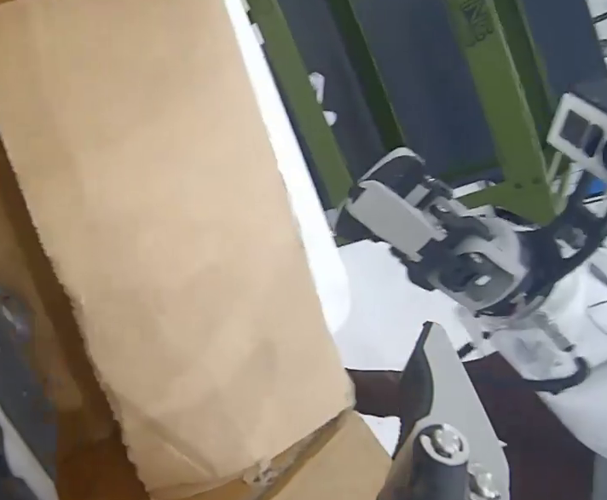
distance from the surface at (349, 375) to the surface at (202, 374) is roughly 41.1 in
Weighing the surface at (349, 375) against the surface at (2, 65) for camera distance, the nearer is the surface at (2, 65).
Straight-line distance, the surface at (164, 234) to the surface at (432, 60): 47.5 in.
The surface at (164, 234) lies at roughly 7.3 in from the camera.
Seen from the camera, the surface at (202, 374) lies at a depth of 7.2 in.
